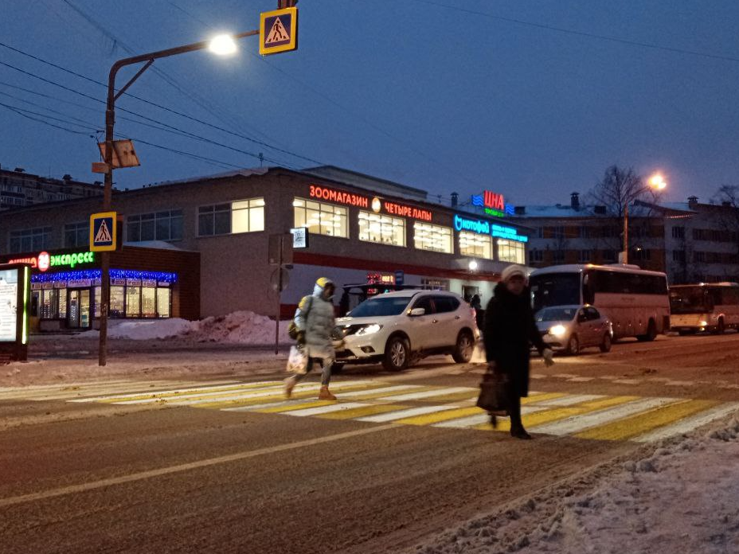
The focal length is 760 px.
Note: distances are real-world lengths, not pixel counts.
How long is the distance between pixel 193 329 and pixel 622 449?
1334 inches

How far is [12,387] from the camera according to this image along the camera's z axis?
1545cm

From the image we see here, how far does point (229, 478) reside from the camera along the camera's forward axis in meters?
6.41

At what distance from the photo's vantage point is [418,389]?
13.7m

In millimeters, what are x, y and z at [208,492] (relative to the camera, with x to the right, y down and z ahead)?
(-1236, 1656, 5926)

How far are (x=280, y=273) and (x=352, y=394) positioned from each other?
10704 millimetres

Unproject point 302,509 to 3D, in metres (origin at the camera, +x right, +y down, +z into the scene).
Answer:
(-0.47, 1.64, 5.40)

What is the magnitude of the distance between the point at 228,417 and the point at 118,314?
35.5m

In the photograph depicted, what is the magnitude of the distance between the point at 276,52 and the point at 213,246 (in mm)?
32391

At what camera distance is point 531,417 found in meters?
9.96

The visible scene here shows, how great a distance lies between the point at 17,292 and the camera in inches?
755

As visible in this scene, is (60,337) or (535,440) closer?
(535,440)

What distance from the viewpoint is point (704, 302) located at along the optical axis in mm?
44556

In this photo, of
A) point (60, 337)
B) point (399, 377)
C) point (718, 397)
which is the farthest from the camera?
point (60, 337)

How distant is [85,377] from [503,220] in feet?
168

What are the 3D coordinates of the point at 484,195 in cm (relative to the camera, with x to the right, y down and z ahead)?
(966, -685, 6351)

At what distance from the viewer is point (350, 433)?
865 centimetres

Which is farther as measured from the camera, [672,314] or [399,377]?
[672,314]

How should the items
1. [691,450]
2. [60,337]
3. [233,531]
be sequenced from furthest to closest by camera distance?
[60,337]
[691,450]
[233,531]

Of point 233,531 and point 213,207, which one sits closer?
point 233,531

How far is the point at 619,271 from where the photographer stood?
35.7 metres

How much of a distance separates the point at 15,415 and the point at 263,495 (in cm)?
623

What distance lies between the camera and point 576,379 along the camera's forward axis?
15607 mm
